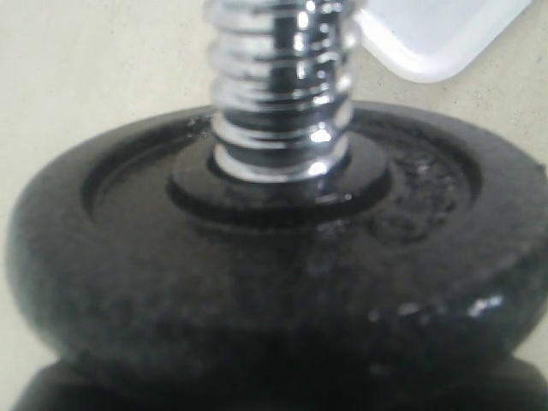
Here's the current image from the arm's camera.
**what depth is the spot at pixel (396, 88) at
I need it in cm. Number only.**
28.5

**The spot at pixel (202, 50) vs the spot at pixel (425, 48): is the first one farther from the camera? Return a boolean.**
True

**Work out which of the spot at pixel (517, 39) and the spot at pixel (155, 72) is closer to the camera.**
spot at pixel (517, 39)

